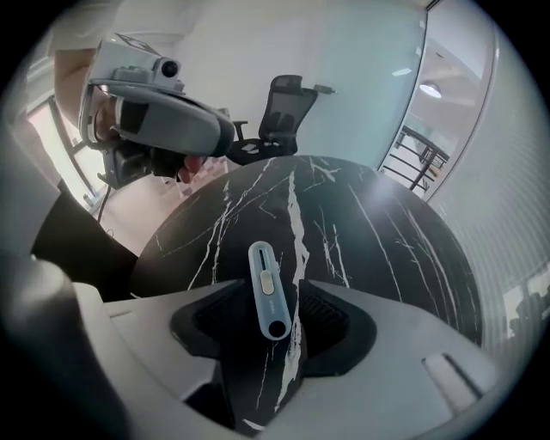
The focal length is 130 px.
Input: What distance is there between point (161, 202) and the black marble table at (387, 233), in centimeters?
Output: 159.8 cm
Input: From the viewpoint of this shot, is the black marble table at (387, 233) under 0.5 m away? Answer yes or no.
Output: Yes
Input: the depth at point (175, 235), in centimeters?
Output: 16.5 cm
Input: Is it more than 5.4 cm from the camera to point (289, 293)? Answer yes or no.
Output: Yes
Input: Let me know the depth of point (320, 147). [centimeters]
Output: 133.0 cm
